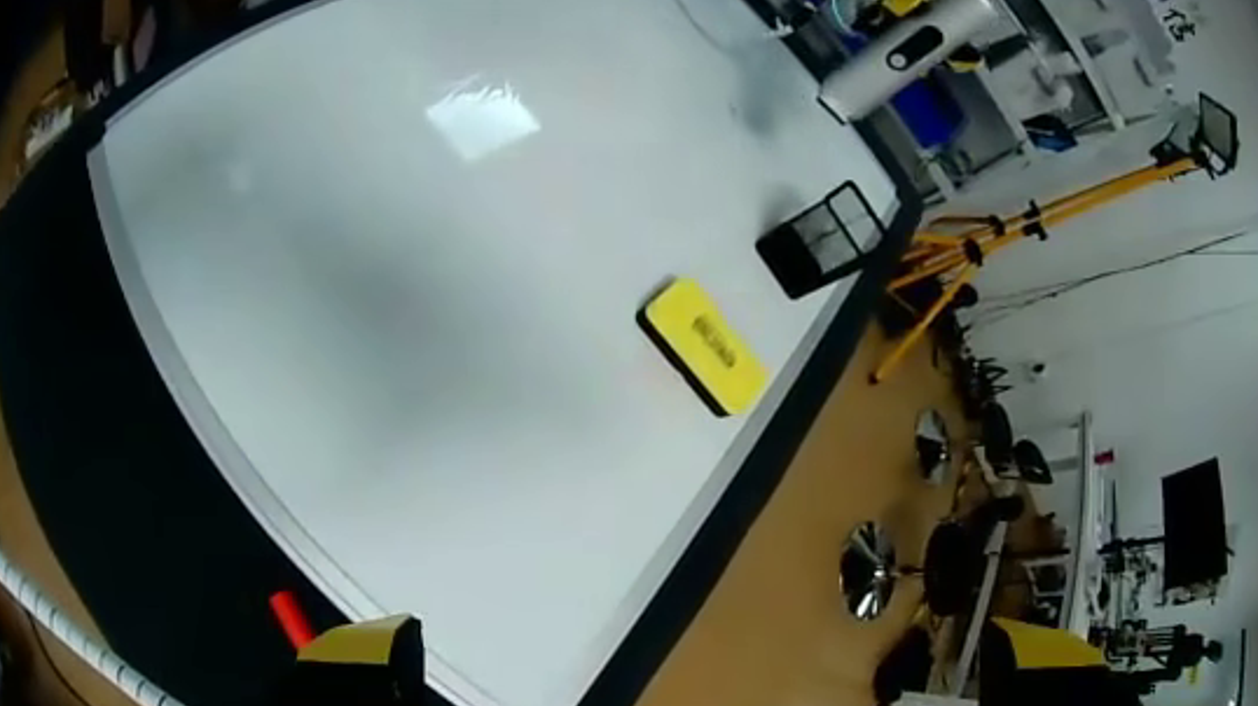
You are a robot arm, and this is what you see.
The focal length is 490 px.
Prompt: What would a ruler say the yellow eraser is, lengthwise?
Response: about 4.4 in

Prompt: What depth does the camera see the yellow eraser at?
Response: about 14.2 in

